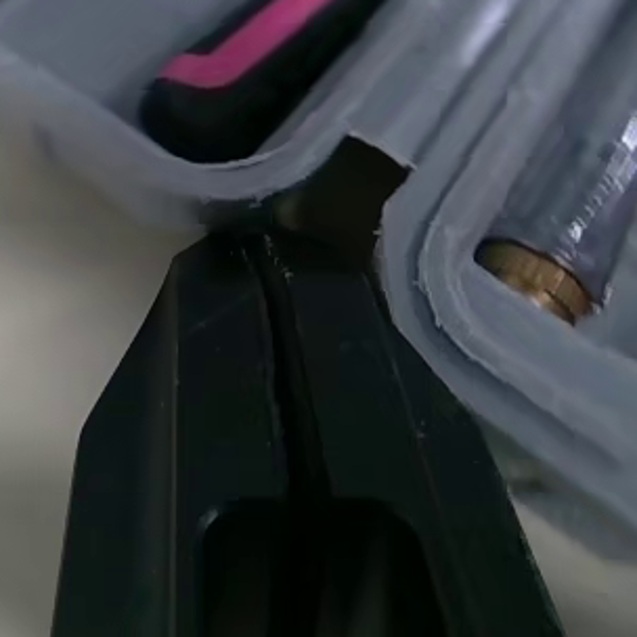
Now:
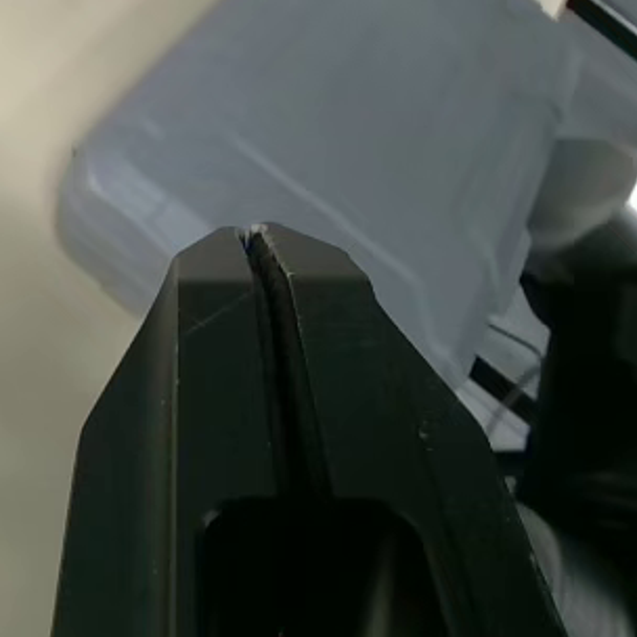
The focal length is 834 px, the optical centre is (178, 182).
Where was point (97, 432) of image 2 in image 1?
on the gripper
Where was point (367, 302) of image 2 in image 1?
on the gripper
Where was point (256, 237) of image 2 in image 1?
on the gripper
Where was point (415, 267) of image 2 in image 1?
out of view
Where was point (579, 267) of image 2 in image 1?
out of view
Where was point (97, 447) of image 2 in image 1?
on the gripper
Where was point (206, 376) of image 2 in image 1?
on the gripper
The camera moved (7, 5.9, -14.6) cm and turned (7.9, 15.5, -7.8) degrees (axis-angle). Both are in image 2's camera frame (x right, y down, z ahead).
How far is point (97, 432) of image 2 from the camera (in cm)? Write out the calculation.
Match in image 1: it moves with the camera, so can't triangulate
Depth ≈ 6.5 cm
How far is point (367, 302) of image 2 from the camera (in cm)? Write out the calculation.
Match in image 1: it moves with the camera, so can't triangulate
Depth ≈ 7.2 cm
